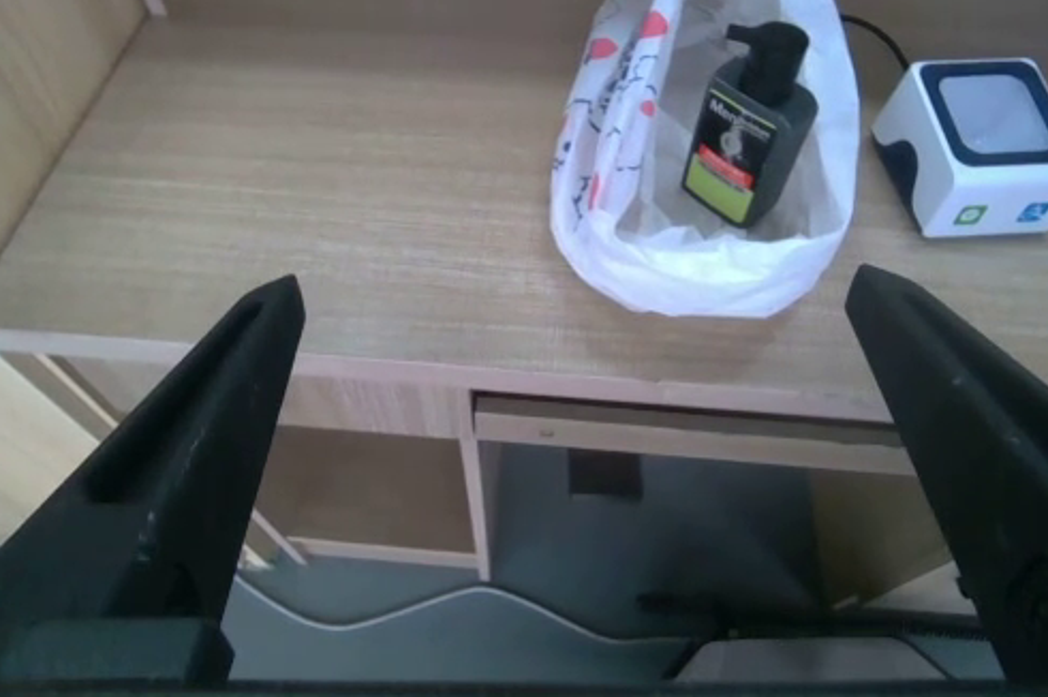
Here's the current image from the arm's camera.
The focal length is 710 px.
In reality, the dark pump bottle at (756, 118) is 6.1 cm wide.
